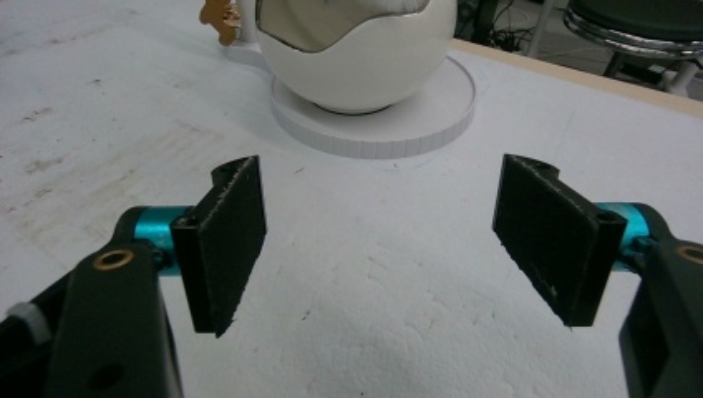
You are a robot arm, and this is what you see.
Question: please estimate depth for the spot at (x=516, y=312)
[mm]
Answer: roughly 171 mm

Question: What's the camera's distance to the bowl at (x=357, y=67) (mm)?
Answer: roughly 206 mm

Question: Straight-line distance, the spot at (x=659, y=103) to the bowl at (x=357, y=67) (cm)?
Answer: roughly 29.0 cm

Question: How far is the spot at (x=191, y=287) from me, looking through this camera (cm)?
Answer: roughly 7.8 cm

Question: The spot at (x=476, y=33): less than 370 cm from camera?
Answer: yes

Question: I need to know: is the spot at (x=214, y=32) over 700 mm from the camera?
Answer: no

